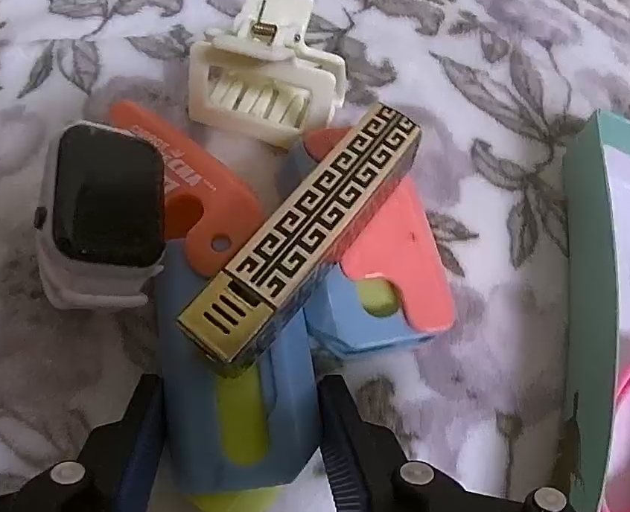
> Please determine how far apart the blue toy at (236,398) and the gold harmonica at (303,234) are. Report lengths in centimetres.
4.2 centimetres.
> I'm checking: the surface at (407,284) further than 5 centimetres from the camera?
Yes.
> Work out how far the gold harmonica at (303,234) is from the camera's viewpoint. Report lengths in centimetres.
10.3 centimetres.
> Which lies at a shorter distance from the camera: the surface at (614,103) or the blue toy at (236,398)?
The blue toy at (236,398).
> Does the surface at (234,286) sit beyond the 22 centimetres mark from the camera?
No.
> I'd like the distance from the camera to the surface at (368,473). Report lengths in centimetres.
7.9 centimetres.
